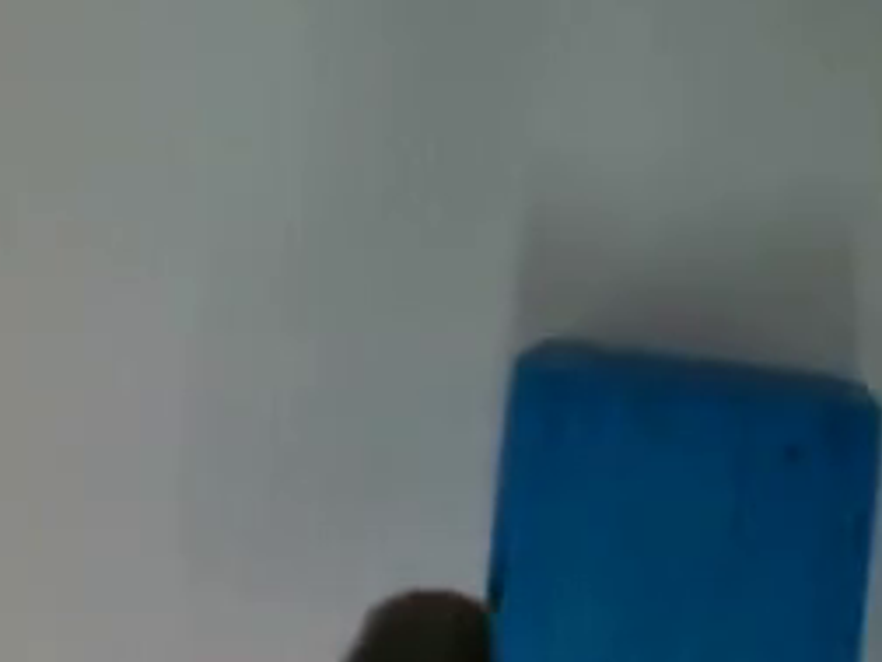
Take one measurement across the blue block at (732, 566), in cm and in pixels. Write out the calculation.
Real span ≈ 4.8 cm
Edge pixels: (493, 541), (866, 580)
Span in pixels = √((866 − 493)² + (580 − 541)²) = 375 px
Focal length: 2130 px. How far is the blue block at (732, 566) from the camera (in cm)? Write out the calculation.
Distance from the camera = focal length × real span ÷ span in pixels = 2130 × 4.8 ÷ 375 = 27.3 cm
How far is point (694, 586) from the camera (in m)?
0.276
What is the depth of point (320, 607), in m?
0.327
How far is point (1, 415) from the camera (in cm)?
33.1
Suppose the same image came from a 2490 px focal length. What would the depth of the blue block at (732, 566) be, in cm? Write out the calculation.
Distance from the camera = focal length × real span ÷ span in pixels = 2490 × 4.8 ÷ 375 = 31.9 cm
